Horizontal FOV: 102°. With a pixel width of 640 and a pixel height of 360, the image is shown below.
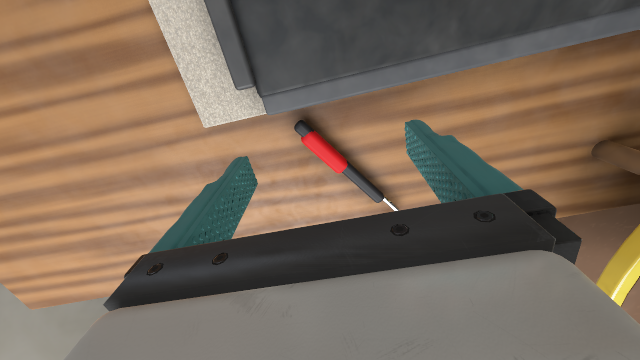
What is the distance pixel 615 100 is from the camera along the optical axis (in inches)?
14.16

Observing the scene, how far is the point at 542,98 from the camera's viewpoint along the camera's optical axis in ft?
1.174

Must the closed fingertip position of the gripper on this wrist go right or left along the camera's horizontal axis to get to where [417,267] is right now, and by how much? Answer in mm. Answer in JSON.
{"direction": "right", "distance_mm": 17}

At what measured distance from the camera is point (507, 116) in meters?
0.369

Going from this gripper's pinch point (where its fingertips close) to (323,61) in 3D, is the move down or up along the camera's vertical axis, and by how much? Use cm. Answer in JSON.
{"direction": "up", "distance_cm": 11.6}

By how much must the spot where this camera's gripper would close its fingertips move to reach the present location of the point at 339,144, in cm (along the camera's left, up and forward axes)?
(-2.4, 3.5, 20.1)

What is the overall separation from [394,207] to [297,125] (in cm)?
20.3

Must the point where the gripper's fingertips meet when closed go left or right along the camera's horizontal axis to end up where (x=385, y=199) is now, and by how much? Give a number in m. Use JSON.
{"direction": "right", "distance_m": 0.099}

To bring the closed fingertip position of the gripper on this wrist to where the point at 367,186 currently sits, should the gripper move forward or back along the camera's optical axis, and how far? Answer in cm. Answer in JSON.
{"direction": "forward", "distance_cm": 21.2}

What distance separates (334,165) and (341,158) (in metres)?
0.014

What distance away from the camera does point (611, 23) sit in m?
0.279

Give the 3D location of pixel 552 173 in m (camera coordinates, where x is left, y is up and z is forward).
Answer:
(-0.367, 0.010, 0.410)

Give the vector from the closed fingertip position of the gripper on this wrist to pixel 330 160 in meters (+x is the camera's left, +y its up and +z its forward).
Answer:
(-0.010, 0.010, 0.189)

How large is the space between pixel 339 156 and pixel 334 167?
0.70 inches

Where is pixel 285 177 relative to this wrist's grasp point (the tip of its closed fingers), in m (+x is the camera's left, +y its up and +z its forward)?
(0.059, -0.014, 0.226)

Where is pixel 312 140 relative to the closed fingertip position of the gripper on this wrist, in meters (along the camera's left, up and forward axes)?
(0.015, 0.037, 0.175)

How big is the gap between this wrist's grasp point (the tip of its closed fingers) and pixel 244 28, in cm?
19.3

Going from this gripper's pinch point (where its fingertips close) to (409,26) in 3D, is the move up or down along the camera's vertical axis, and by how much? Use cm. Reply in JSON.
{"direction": "up", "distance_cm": 14.7}

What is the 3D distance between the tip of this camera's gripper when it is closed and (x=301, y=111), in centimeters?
19.7

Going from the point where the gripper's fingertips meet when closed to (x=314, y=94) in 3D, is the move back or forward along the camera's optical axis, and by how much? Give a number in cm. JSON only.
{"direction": "forward", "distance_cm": 12.5}
